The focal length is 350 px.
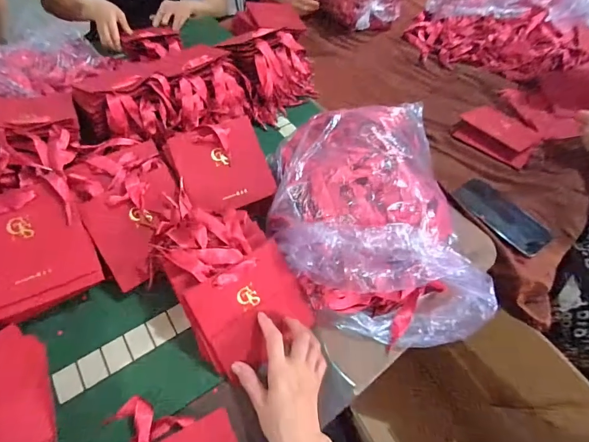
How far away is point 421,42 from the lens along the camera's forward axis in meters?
0.999

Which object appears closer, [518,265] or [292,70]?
[518,265]

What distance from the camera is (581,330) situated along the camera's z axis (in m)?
0.750

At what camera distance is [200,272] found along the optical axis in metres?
0.439

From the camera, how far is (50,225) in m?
0.441

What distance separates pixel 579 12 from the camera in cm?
104.6

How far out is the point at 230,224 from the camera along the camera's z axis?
0.478 meters

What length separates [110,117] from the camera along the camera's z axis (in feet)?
1.800

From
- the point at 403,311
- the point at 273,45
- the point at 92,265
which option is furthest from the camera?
the point at 273,45

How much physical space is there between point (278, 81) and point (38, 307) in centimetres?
58.8

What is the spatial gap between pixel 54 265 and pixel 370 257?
1.367 ft

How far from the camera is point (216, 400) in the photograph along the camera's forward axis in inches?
17.66

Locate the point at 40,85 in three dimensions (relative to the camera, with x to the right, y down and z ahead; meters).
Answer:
(-0.483, -0.257, 0.618)

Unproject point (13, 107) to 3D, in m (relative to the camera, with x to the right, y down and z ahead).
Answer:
(-0.459, -0.185, 0.529)

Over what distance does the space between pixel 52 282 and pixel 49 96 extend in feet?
1.254

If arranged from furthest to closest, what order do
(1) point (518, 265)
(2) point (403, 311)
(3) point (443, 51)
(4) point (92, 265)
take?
(3) point (443, 51)
(1) point (518, 265)
(2) point (403, 311)
(4) point (92, 265)

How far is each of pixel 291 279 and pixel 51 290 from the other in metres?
0.317

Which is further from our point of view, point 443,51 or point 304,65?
point 443,51

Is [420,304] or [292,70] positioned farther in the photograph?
[292,70]

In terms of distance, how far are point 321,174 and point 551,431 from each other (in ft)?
2.317

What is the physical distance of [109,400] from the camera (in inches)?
16.76

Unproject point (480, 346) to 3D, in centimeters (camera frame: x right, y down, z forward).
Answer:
(43.9, 29.8, 90.1)

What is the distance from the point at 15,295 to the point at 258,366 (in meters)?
0.323
